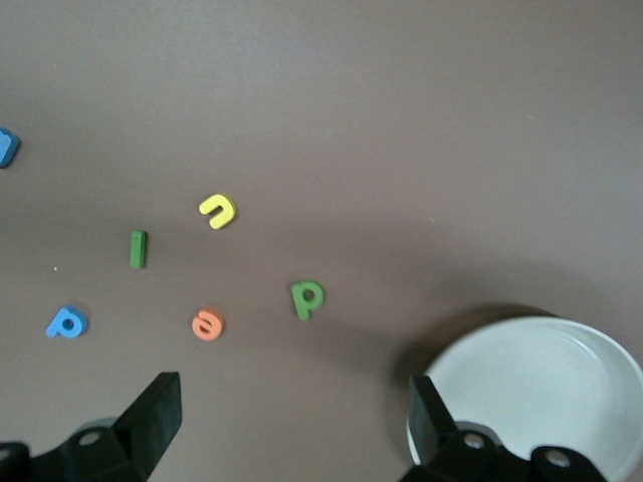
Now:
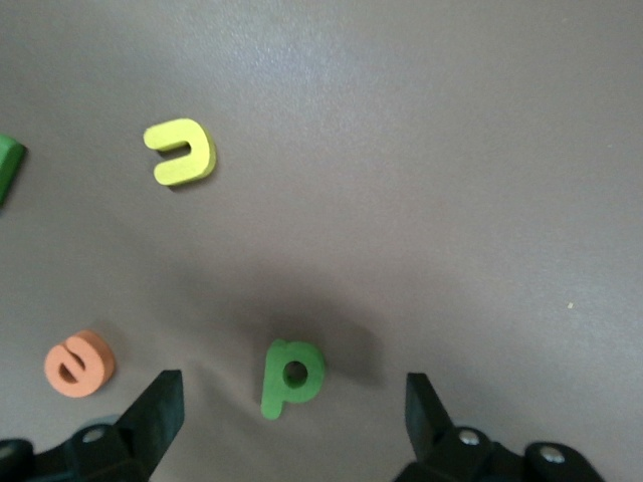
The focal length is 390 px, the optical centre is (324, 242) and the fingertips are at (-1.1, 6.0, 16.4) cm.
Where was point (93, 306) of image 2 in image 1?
[203, 295]
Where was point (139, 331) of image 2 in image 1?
[229, 300]
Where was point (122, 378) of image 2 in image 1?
[229, 323]
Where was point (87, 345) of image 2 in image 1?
[208, 313]
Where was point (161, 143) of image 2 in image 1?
[208, 210]
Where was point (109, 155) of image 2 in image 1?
[185, 222]
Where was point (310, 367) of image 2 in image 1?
[314, 290]
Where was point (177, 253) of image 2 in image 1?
[233, 257]
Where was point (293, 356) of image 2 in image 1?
[306, 287]
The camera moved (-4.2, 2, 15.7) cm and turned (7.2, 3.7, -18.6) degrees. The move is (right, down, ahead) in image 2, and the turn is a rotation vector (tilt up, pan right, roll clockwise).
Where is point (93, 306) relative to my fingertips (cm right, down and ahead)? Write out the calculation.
Same point in image 1: (203, 295)
Lens distortion: small
Corrected for the turn = (203, 295) rotated by (-7.2, -3.7, 18.6) degrees = (153, 299)
Parallax in x = 153 - 93 = 60 px
Pixels from centre = 153 - 324 = -171 px
Depth = (focal length * move right - pixels from centre * move ahead) / parallax = (390 * (-4.2) - (-171) * 15.7) / 60 = (-1638 - (-2684.7)) / 60 = 1046.7 / 60 = 17.4 cm
Right of the camera = (x - centre x) * depth / focal length = (93 - 324) * 17.4 / 390 = -10.3 cm
Down from the camera = (y - centre y) * depth / focal length = (306 - 242) * 17.4 / 390 = 2.9 cm
Offset = (right, down, depth) - fingertips = (-10.3, 2.9, 17.4) - (-1.1, 6.0, 16.4) = (-9.2, -3.1, 1.0) cm
Is that point where the fingertips would close? no
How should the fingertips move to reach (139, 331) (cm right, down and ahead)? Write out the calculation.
Same point in image 1: (229, 300)
Lens distortion: small
Corrected for the turn = (229, 300) rotated by (-7.2, -3.7, 18.6) degrees = (178, 313)
Parallax in x = 178 - 139 = 39 px
Pixels from centre = 178 - 324 = -146 px
Depth = (focal length * move right - pixels from centre * move ahead) / parallax = (390 * (-4.2) - (-146) * 15.7) / 39 = (-1638 - (-2292.2)) / 39 = 654.2 / 39 = 16.8 cm
Right of the camera = (x - centre x) * depth / focal length = (139 - 324) * 16.8 / 390 = -8.0 cm
Down from the camera = (y - centre y) * depth / focal length = (331 - 242) * 16.8 / 390 = 3.8 cm
Offset = (right, down, depth) - fingertips = (-8.0, 3.8, 16.8) - (-1.1, 6.0, 16.4) = (-6.9, -2.2, 0.4) cm
Is that point where the fingertips would close? no
